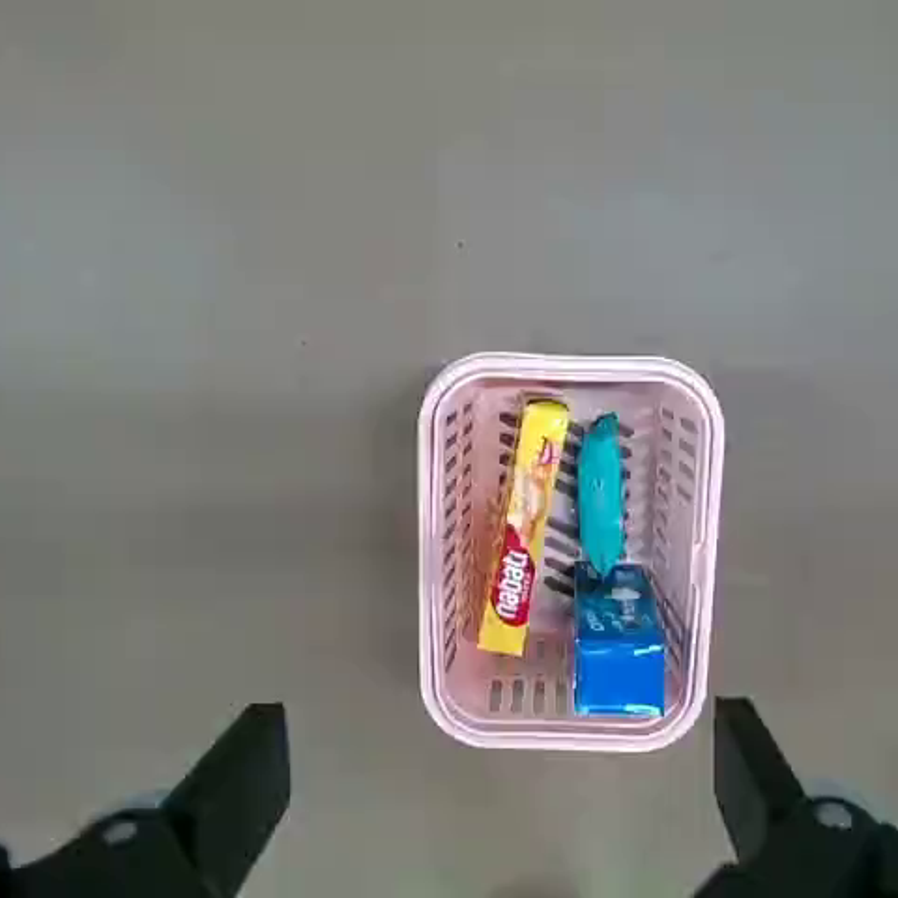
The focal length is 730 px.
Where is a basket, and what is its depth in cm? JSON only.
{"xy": [564, 365], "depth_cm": 46.4}
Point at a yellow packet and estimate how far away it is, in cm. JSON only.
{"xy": [522, 526], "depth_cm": 54.2}
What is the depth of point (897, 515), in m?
0.64
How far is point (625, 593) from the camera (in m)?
0.57
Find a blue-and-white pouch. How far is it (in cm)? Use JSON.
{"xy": [618, 646], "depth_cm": 47.9}
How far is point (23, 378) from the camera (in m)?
0.62
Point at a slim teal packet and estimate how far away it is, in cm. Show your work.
Pixel: (599, 487)
Edges: (600, 418), (600, 571)
Span in the image = 571 - 418 = 153 px
Physical span ≈ 12.8 cm
Distance from the camera = focal length × physical span / span in the image = 730 × 12.8 / 153 = 61.1 cm
